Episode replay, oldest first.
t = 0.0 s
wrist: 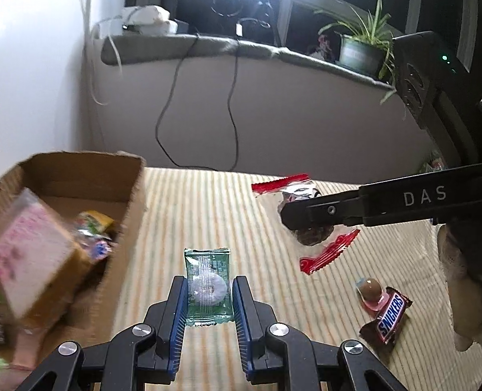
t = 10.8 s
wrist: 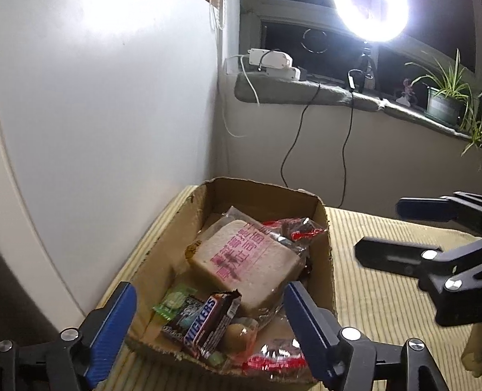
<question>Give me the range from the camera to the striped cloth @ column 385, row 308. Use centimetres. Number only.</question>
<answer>24.8</answer>
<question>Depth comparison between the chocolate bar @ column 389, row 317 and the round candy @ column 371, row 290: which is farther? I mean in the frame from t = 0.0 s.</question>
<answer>round candy</answer>
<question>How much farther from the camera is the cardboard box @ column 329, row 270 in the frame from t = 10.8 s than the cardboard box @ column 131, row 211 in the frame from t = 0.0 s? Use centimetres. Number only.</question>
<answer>4.3</answer>
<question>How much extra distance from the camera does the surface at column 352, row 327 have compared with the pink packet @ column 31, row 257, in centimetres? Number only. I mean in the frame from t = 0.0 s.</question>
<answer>6.3</answer>
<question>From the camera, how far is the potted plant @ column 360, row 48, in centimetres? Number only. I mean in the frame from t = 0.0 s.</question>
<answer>58.3</answer>
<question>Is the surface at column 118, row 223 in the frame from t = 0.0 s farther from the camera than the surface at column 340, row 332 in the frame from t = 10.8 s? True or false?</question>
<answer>True.</answer>
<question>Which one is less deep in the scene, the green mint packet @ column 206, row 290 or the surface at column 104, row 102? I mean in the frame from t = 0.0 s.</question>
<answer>green mint packet @ column 206, row 290</answer>
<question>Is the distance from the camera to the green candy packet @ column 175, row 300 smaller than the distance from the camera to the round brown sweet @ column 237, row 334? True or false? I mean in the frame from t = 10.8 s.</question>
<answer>False.</answer>
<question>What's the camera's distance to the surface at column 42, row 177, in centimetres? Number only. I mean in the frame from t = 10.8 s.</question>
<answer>14.6</answer>
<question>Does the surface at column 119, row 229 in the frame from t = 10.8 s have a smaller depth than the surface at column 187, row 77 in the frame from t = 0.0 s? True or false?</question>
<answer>True.</answer>
